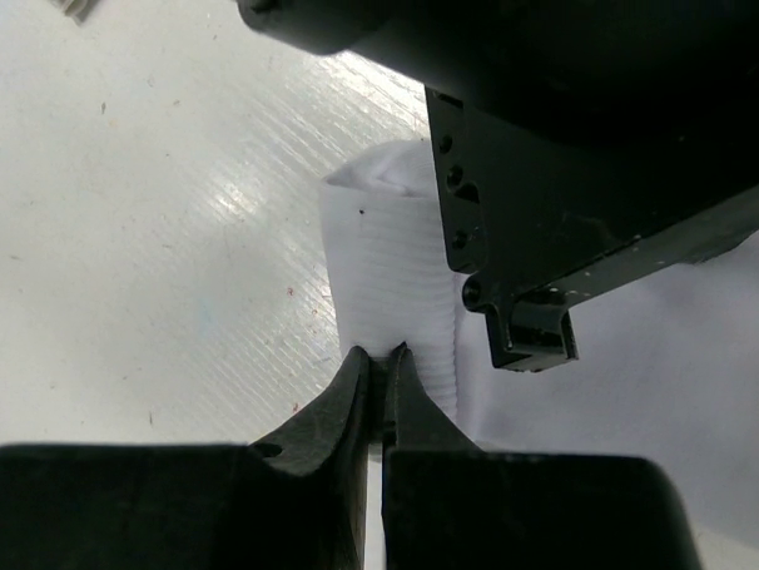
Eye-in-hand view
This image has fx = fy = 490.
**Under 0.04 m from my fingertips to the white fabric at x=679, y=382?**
nope

